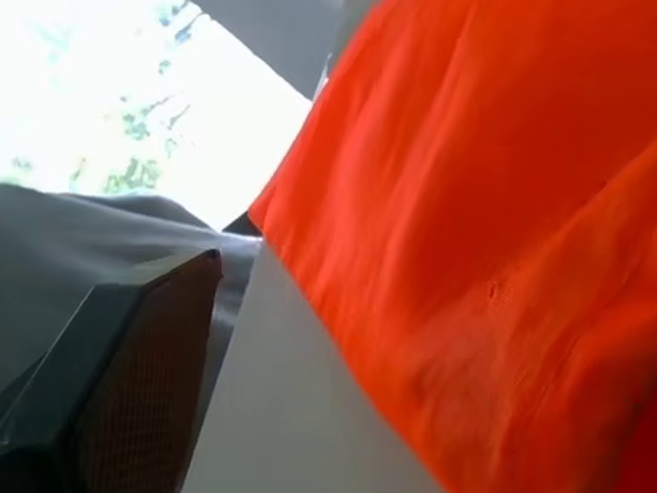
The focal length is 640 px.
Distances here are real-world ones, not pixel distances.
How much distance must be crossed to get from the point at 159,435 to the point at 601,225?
0.062 meters

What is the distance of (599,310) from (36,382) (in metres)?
0.064

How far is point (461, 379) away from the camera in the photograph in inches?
4.08

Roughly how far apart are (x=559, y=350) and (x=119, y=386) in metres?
0.052

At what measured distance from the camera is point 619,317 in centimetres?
7.5

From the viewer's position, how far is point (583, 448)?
0.077 m

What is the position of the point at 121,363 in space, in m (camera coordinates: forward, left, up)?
(0.069, 0.022, -0.012)

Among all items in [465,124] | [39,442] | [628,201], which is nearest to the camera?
[39,442]

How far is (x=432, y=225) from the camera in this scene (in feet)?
0.443

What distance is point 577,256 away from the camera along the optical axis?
8.3cm

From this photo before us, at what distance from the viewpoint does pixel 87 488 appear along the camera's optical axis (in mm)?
64

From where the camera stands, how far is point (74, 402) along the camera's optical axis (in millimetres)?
63

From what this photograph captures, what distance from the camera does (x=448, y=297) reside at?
119mm

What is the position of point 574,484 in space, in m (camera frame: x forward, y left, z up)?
(0.078, -0.031, -0.030)

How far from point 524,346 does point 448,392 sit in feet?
0.082

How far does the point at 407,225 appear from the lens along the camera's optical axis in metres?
0.142

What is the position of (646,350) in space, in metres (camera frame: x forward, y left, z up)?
(0.073, -0.038, -0.013)

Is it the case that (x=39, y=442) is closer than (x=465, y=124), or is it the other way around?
(x=39, y=442)

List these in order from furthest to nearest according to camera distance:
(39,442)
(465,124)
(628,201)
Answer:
(465,124) > (628,201) > (39,442)

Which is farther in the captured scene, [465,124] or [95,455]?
[465,124]

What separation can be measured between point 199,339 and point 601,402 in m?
0.056

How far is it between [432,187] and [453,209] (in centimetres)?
1.0

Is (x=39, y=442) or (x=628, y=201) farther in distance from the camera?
(x=628, y=201)
